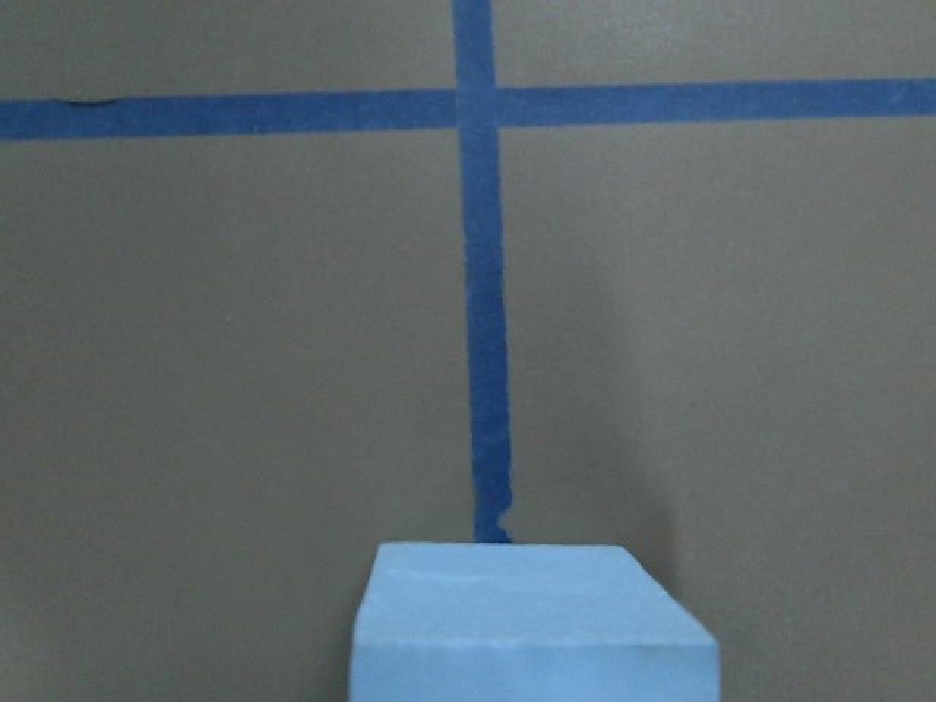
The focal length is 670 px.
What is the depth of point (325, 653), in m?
0.165
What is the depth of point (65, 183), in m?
0.165
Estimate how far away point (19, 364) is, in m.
0.164
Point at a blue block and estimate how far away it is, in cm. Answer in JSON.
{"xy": [462, 622], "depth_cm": 11.1}
